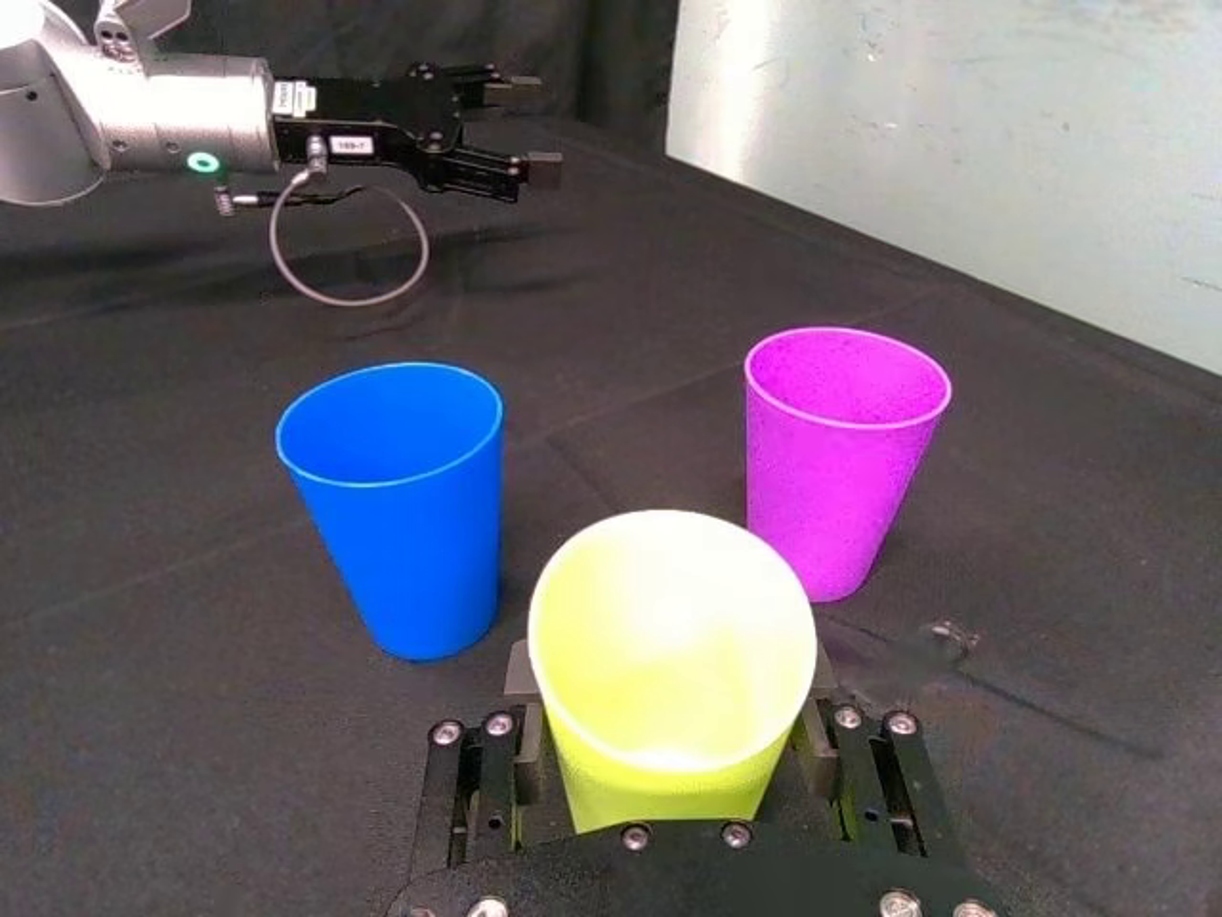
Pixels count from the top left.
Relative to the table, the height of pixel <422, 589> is 38 millimeters.
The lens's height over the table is 200 millimeters.
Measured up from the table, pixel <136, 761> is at 0 millimeters.
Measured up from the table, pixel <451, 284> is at 0 millimeters.
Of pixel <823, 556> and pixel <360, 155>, pixel <360, 155> is higher.
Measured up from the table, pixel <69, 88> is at 130 millimeters.
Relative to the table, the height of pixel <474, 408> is 72 millimeters.
